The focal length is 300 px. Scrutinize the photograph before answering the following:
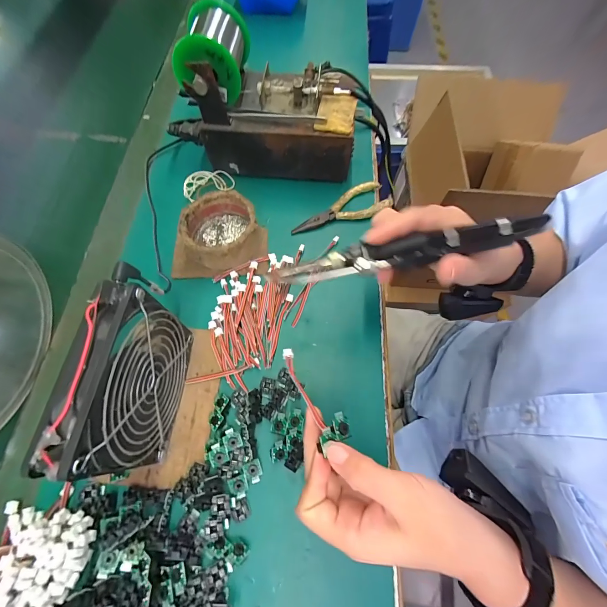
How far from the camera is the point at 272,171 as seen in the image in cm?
38.4

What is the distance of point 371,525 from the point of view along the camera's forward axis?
17.4 centimetres

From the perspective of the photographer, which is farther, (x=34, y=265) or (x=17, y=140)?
(x=17, y=140)

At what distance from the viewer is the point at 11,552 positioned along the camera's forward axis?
211 mm

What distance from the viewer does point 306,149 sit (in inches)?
13.87

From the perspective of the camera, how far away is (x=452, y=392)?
394 millimetres

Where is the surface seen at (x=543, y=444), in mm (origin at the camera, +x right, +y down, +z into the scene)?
(181, 106, 223)

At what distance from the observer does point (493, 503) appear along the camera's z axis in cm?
23.0

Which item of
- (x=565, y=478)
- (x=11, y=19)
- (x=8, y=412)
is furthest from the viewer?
(x=11, y=19)

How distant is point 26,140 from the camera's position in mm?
419

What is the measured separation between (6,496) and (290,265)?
1.089 ft

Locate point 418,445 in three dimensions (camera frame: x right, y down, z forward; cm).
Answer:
(16.2, 20.0, 41.7)

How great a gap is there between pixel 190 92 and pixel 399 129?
894mm

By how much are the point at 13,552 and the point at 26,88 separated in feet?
3.693

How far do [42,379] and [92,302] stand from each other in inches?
7.17

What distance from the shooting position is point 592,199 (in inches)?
11.77

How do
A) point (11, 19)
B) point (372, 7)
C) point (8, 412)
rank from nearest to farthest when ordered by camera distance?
point (8, 412) < point (11, 19) < point (372, 7)

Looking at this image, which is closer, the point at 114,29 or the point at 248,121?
the point at 248,121

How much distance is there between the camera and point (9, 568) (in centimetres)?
20.4

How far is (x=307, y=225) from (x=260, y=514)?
0.980 feet

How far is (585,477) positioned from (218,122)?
453mm

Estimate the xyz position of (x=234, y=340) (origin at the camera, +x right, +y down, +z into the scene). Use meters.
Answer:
(-0.071, 0.038, 0.305)

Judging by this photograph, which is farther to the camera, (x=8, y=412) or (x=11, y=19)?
(x=11, y=19)
